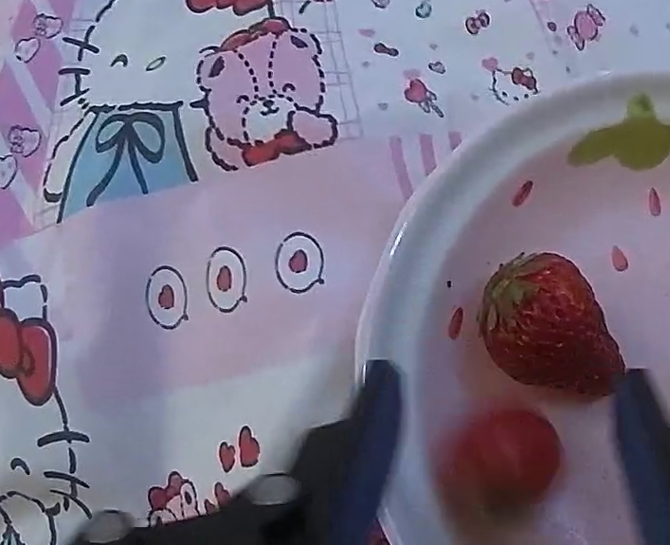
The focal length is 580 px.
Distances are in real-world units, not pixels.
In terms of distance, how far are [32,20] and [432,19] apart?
0.562ft

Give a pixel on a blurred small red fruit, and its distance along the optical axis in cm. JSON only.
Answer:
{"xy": [502, 460], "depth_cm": 13.3}

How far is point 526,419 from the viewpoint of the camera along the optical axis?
5.36 inches

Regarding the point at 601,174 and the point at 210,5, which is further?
the point at 210,5

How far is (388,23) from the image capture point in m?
0.195

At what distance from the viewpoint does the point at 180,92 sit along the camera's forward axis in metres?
0.185

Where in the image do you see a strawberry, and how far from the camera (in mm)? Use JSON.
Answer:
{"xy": [550, 322], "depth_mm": 137}

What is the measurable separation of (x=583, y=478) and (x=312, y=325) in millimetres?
88

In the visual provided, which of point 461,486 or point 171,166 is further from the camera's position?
point 171,166

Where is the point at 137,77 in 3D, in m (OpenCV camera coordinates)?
(-0.076, -0.068, 0.199)

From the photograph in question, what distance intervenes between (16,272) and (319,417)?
11.0 cm

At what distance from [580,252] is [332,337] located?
80mm

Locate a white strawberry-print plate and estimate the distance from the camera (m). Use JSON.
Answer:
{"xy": [464, 185], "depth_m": 0.160}

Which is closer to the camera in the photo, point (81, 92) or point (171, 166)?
point (171, 166)

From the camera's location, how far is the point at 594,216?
0.169 m

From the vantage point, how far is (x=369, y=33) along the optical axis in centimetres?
19.4

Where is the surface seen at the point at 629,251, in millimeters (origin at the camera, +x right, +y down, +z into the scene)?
(92, -6, 167)

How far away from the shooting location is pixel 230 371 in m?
0.168

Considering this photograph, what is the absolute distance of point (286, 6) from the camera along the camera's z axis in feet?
0.662

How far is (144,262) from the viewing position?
0.176m
